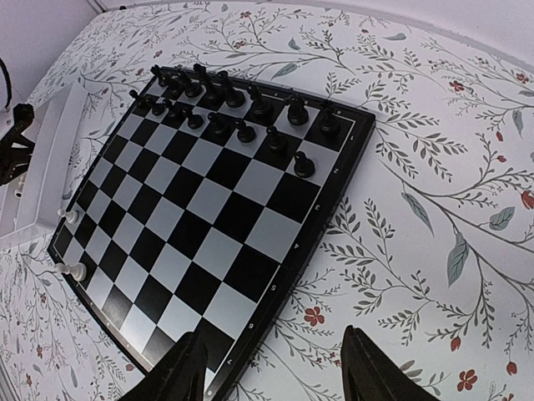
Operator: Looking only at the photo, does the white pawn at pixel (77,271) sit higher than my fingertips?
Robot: yes
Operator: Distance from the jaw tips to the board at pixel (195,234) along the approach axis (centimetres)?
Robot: 12.8
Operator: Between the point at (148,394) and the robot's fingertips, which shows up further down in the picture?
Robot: the point at (148,394)
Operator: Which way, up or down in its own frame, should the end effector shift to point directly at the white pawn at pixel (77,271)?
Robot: down
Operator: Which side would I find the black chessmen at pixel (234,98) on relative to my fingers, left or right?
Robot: left
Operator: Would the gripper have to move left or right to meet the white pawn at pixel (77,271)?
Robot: left
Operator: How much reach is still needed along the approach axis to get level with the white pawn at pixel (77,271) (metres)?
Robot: 0.122
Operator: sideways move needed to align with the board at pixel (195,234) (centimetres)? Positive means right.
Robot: -5.9
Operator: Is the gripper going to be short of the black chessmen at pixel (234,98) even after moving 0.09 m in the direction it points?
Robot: yes
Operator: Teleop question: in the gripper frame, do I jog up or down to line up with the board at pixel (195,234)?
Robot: down
